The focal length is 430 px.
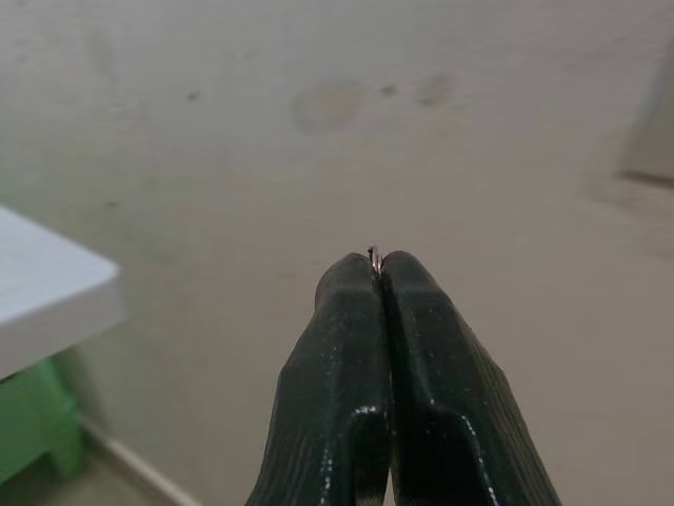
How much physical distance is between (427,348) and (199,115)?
0.50m

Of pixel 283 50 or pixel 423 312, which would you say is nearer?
pixel 423 312

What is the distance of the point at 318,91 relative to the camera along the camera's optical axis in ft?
1.33

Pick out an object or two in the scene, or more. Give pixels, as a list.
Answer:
- key ring [373, 253]

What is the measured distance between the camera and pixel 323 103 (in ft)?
1.33

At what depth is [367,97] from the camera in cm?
38.2

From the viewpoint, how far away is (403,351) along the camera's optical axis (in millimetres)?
65

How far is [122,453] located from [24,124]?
0.71m

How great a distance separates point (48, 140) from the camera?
83.8 centimetres

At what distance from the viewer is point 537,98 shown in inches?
12.27

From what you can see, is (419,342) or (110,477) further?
(110,477)

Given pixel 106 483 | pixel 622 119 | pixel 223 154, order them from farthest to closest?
1. pixel 106 483
2. pixel 223 154
3. pixel 622 119

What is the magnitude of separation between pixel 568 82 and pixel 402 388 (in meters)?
0.31

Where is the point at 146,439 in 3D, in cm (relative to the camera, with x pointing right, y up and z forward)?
(-39.5, -39.9, 88.8)

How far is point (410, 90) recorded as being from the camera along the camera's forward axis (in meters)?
0.36

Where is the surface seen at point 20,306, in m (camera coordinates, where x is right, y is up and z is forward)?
(-0.223, -0.042, 0.302)

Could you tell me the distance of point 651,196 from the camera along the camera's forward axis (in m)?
0.29

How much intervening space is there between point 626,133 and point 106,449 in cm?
109.0
